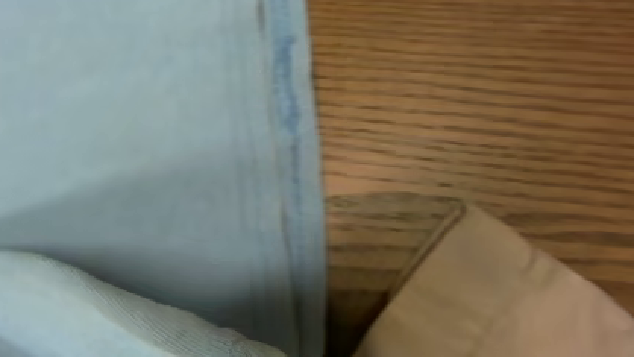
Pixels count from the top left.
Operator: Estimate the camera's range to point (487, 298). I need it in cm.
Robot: 17 cm
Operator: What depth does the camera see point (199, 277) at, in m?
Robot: 0.19 m
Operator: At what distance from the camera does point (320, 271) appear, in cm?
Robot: 18 cm
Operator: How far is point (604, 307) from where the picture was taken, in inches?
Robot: 7 in
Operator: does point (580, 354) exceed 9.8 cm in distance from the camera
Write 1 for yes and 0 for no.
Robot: 1
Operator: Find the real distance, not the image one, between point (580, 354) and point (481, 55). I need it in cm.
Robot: 11 cm
